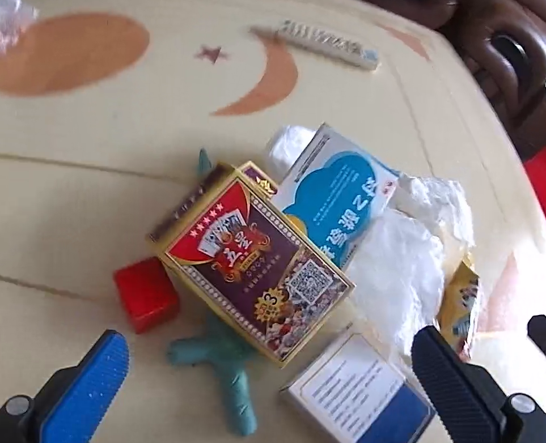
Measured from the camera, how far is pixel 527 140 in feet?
4.092

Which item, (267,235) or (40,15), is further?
(40,15)

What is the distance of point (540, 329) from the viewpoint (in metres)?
0.150

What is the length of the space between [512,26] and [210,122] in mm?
1256

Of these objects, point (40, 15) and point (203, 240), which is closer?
point (203, 240)

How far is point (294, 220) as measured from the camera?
0.200 m

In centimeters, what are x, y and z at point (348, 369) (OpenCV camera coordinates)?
(4.4, 8.4, 18.4)

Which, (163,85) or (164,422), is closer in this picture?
(164,422)

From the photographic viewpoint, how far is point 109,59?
316 millimetres

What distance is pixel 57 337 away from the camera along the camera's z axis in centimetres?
17.1

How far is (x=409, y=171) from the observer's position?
32.9 cm

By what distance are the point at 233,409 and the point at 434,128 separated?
382mm

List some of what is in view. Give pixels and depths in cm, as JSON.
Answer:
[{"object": "red block", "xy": [145, 296], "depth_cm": 17.1}, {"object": "blue-and-white carton", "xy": [337, 200], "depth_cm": 20.5}, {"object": "red-and-purple card box", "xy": [252, 262], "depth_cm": 17.3}, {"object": "teal toy", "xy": [227, 370], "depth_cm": 17.6}, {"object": "white-and-blue box", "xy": [360, 404], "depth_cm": 17.3}]

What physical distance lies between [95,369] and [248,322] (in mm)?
92

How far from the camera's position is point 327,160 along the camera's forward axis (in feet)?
0.679

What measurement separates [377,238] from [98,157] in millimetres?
212

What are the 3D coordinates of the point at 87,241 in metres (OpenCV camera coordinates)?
(-0.124, 0.012, 0.209)

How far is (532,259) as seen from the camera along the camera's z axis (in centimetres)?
31.9
